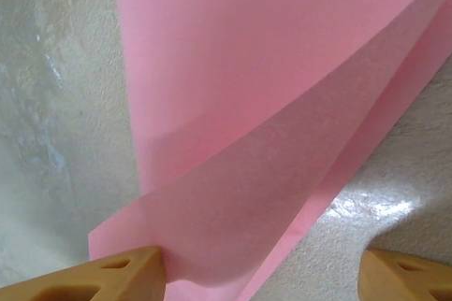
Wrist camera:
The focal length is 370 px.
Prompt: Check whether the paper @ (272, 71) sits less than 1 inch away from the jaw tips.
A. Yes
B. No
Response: B. No

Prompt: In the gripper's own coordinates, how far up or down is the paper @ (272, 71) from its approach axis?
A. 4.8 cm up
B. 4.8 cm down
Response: A. 4.8 cm up

